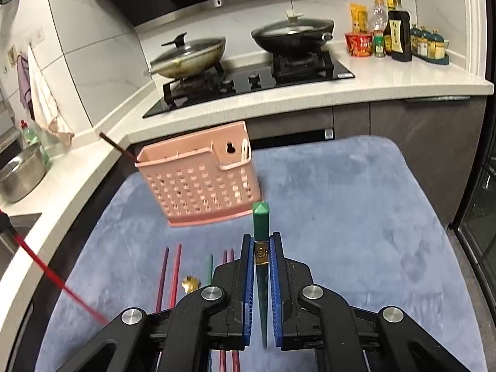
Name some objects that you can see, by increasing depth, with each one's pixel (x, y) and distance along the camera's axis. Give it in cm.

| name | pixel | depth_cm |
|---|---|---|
| gold spoon | [190, 283] | 34.4 |
| pink plastic basket | [209, 176] | 39.6 |
| black wok | [296, 36] | 76.8 |
| black gas stove | [216, 83] | 95.1 |

